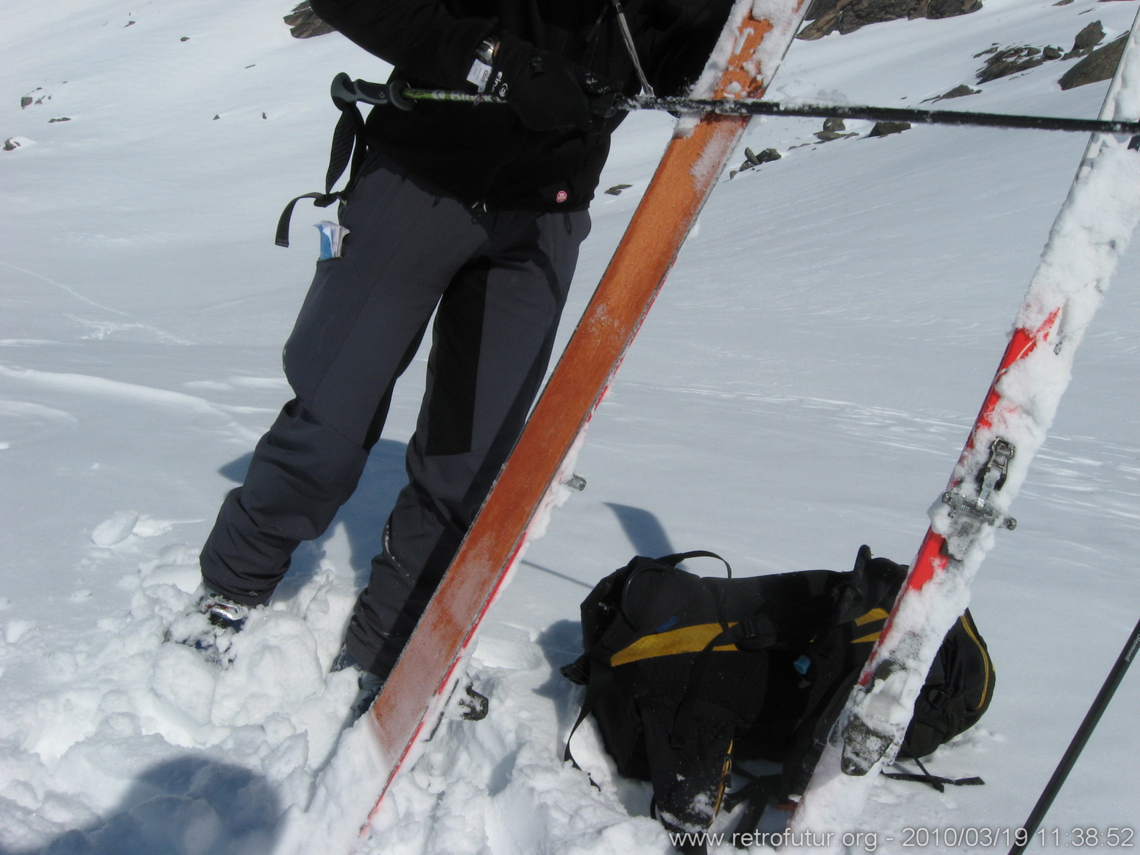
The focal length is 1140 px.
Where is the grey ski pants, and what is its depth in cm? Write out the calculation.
Position in the image: (360, 377)
Opposite edges: (265, 600), (488, 212)
Size in the image = sqrt((488 - 265)**2 + (600 - 212)**2) = 448 px
Real size ~ 66.3 cm
Depth = focal length * real size / size in the image = 1140 * 66.3 / 448 = 168.7 cm
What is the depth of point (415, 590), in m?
1.737
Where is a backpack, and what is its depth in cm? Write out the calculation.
Position in the image: (747, 676)
Opposite edges: (572, 680), (986, 655)
Size in the image = sqrt((986 - 572)**2 + (680 - 655)**2) = 415 px
Real size ~ 57.5 cm
Depth = focal length * real size / size in the image = 1140 * 57.5 / 415 = 158.0 cm
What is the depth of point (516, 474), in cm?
149.6
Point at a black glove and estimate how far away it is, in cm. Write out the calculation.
Position in the image: (548, 88)
Opposite edges: (495, 62), (610, 115)
Size in the image = sqrt((610 - 495)**2 + (115 - 62)**2) = 127 px
Real size ~ 15.9 cm
Depth = focal length * real size / size in the image = 1140 * 15.9 / 127 = 142.7 cm
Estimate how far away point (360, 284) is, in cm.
159.7
